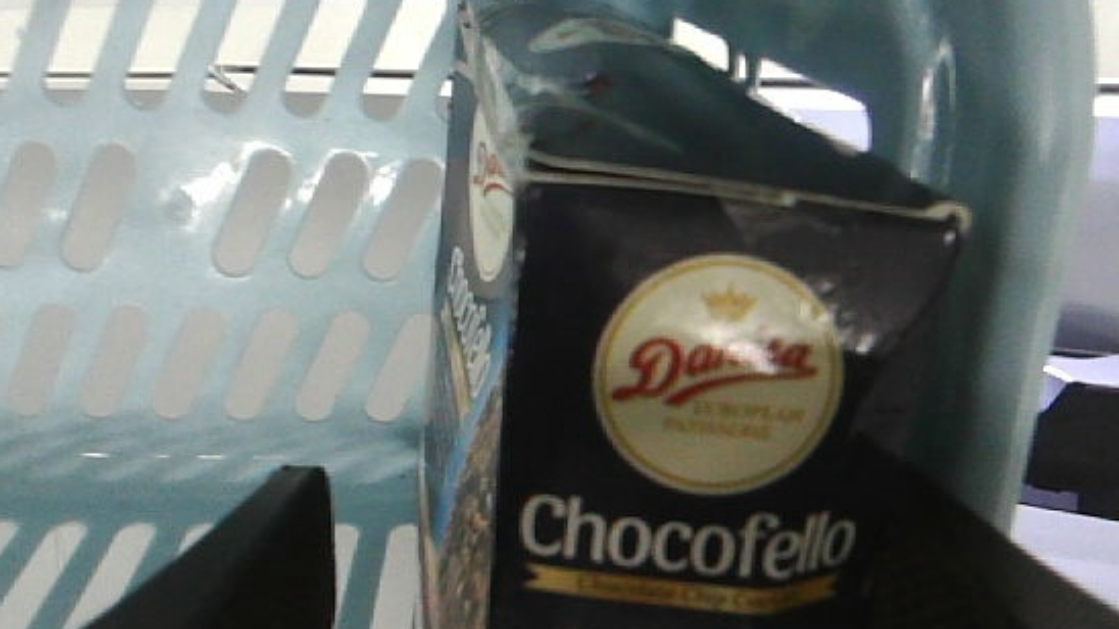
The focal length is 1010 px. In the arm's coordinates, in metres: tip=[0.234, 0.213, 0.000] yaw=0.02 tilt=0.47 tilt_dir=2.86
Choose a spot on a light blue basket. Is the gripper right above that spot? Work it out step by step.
Light blue basket: pixel (178, 248)
Going straight down, the gripper lands at: (582, 534)
Gap right in the picture ≈ -0.147 m
Gap up in the picture ≈ 0.006 m
Picture right, in the arm's axes = (cos(yaw), sin(yaw)) = (cos(0.02), sin(0.02)) = (1.000, 0.020)
Picture up, in the arm's axes = (-sin(yaw), cos(yaw)) = (-0.020, 1.000)
Move = gap right × picture right + gap up × picture up = -0.147 × (1.000, 0.020) + 0.006 × (-0.020, 1.000) = (-0.147, 0.003) m
Target = tip + move = (0.234, 0.213) + (-0.147, 0.003) = (0.087, 0.216) m
Distance to move = √((-0.147)² + 0.003²) = 0.147 m
Lined up (within 0.02 m)? 0.147 ≥ 0.02, so no
